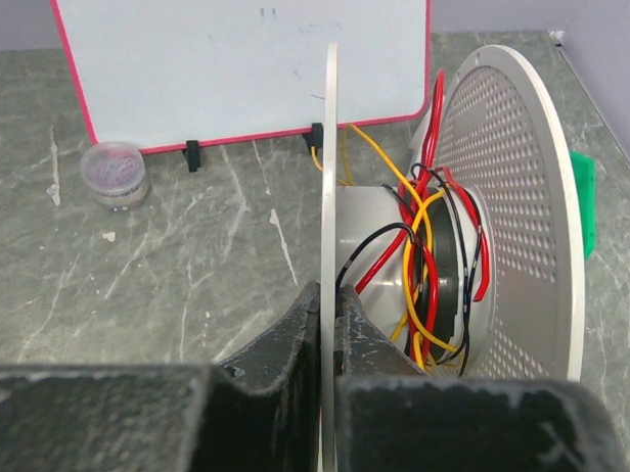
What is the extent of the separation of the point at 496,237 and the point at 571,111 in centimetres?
71.6

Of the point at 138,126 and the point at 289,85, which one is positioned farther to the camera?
the point at 289,85

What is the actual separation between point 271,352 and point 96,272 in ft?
1.454

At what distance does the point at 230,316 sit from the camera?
1.571ft

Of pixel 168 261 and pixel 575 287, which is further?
pixel 168 261

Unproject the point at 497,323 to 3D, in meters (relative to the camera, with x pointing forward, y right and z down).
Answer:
(0.145, 0.062, 0.030)

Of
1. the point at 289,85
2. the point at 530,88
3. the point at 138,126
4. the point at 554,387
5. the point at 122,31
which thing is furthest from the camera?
the point at 289,85

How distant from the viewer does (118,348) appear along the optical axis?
44.7 cm

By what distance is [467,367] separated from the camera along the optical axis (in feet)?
0.534

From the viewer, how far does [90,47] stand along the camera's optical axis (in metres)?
0.462

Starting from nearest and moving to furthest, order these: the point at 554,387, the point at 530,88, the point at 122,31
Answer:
the point at 554,387
the point at 530,88
the point at 122,31

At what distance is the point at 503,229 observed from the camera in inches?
5.72

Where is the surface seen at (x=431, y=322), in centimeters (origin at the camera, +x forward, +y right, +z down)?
(16.1, 4.3, 3.2)

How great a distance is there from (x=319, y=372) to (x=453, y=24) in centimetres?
78.1

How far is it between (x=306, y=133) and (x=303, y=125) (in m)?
0.016

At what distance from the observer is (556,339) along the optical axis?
4.44 inches

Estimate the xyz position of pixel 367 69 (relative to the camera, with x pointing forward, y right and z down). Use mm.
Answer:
(562, 68, -212)

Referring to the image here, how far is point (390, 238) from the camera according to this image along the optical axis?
16.3 centimetres

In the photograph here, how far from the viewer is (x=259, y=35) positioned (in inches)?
19.93

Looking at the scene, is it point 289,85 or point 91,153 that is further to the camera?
point 289,85

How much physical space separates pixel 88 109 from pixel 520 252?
0.481 m

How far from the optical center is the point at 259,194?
0.545 m

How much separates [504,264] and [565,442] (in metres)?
0.123
